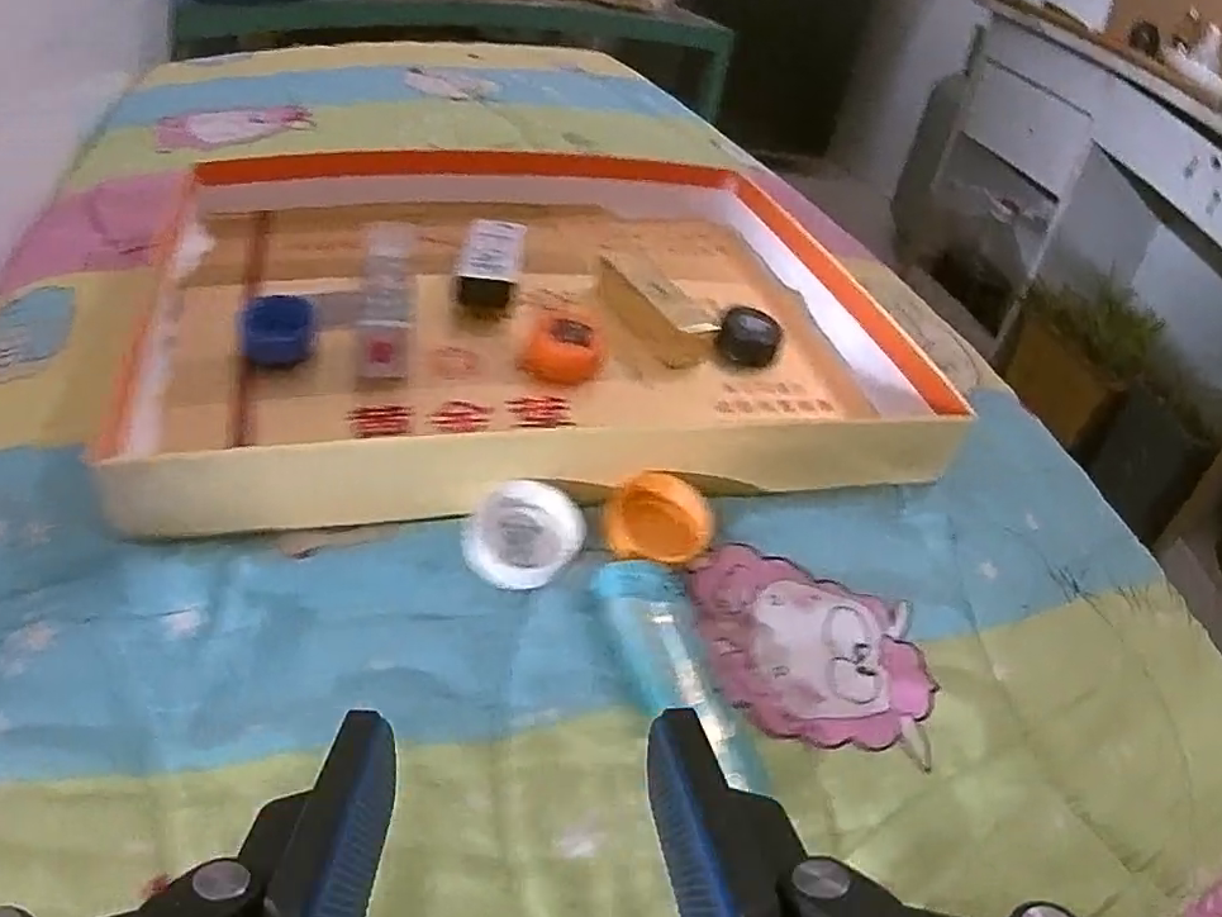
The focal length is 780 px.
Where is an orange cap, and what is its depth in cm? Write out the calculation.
Pixel: (659, 521)
Opposite edges: (604, 509), (713, 525)
Apparent size = sqrt((713 - 604)^2 + (525 - 509)^2) = 110 px
Physical size ≈ 3.4 cm
Distance = focal length * physical size / apparent size = 780 * 3.4 / 110 = 24.1 cm
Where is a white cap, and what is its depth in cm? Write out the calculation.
Pixel: (524, 527)
Opposite edges: (483, 577), (560, 492)
Apparent size = sqrt((560 - 483)^2 + (577 - 492)^2) = 115 px
Physical size ≈ 3.4 cm
Distance = focal length * physical size / apparent size = 780 * 3.4 / 115 = 23.1 cm
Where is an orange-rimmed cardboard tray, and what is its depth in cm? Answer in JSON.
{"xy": [708, 229], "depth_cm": 40.1}
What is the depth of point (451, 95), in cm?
55.0
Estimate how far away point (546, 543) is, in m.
0.223
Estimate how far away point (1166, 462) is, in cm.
94.3
